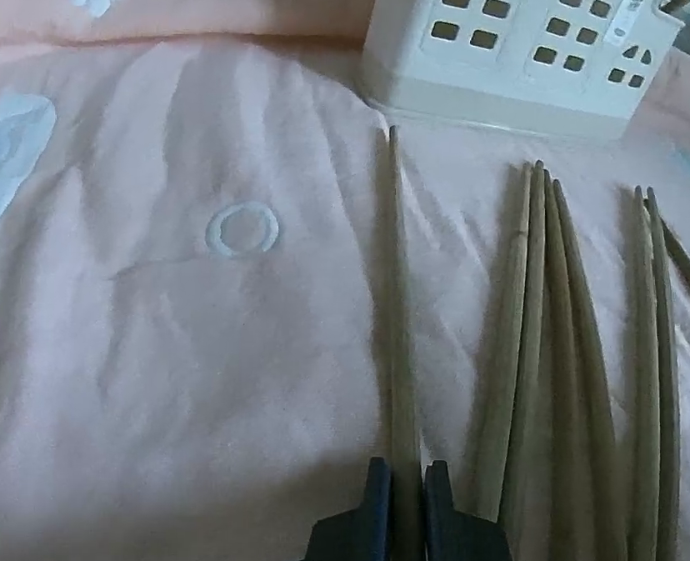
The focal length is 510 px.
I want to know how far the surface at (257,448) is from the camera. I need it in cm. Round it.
12 cm.
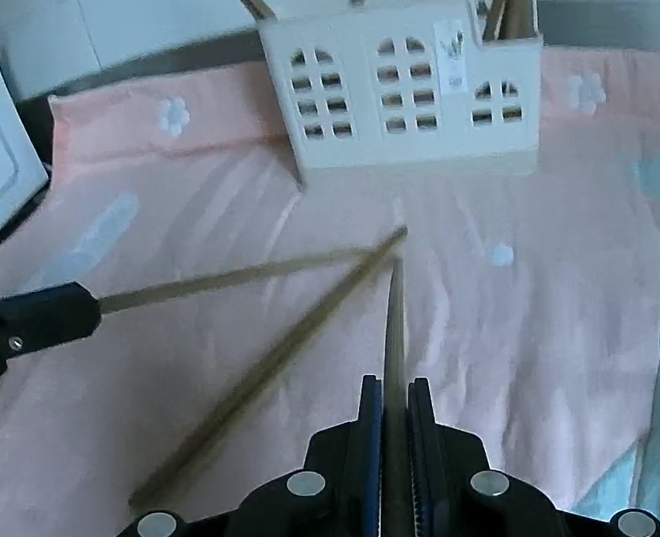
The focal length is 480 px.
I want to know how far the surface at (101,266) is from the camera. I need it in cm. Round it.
38 cm.
